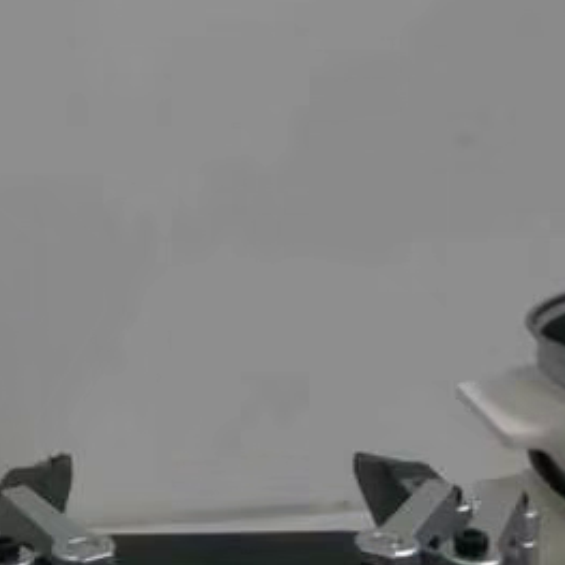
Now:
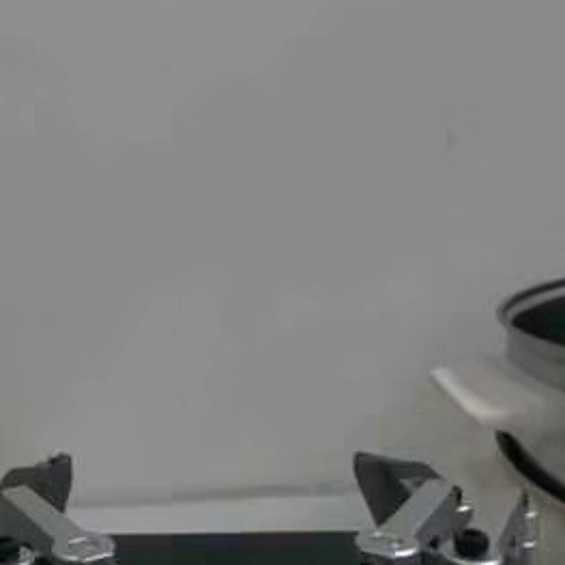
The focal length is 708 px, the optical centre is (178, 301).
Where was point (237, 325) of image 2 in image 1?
[250, 341]
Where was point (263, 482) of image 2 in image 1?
[280, 502]
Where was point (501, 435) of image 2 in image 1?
[535, 453]
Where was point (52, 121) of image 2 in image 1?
[58, 137]
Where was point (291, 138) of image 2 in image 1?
[301, 149]
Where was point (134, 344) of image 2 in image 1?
[145, 363]
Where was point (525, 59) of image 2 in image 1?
[540, 62]
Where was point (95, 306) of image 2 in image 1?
[105, 324]
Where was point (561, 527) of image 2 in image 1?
out of view
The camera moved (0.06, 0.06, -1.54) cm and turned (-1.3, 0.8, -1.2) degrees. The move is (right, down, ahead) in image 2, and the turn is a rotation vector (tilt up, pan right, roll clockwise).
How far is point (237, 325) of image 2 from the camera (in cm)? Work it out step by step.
In image 1: (250, 341)
Lens distortion: small
Corrected for the turn = (250, 341) rotated by (1.3, -0.8, 1.2) degrees = (239, 326)
Shift in x = 239 − 237 = 2 px, too small to triangulate
Depth by eye ≈ 67.6 cm
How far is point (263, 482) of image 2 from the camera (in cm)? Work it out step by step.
In image 1: (280, 502)
Lens distortion: small
Corrected for the turn = (280, 502) rotated by (1.3, -0.8, 1.2) degrees = (265, 486)
Shift in y = 486 − 482 = 4 px, too small to triangulate
Depth by eye ≈ 70.2 cm
